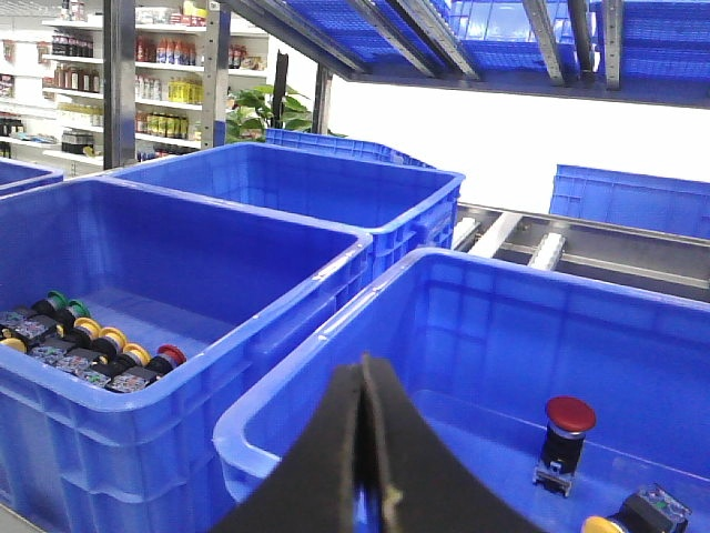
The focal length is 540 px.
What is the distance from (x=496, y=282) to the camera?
20.03 inches

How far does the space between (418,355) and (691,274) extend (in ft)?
2.491

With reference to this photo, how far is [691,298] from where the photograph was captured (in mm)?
1028

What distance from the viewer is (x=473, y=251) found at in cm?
92.9

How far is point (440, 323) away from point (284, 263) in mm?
188

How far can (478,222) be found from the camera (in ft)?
3.907

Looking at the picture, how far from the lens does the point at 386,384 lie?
101mm

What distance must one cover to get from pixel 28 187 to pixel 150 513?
21.05 inches

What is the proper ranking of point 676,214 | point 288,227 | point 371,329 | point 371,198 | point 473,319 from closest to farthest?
point 371,329 → point 473,319 → point 288,227 → point 371,198 → point 676,214

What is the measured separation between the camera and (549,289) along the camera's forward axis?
487mm

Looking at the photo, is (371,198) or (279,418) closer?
(279,418)

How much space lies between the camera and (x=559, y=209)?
151.1 cm

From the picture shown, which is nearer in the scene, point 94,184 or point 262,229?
point 262,229

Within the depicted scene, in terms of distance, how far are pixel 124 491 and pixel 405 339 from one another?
27.6 cm

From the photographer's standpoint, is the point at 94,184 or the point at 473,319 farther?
the point at 94,184

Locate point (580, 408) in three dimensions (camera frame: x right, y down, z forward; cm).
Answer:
(18.7, 12.6, 45.0)

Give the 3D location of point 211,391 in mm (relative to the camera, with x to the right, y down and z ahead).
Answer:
(-91, 89, 356)

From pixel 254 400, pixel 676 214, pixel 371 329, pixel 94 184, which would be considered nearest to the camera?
pixel 254 400

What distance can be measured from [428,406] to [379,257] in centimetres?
16.4

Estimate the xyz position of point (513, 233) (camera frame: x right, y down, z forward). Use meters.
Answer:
(0.334, -0.042, 1.132)

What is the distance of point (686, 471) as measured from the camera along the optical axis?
1.589 ft

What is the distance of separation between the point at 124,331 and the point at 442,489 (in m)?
0.668

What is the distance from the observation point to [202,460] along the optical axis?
360 millimetres
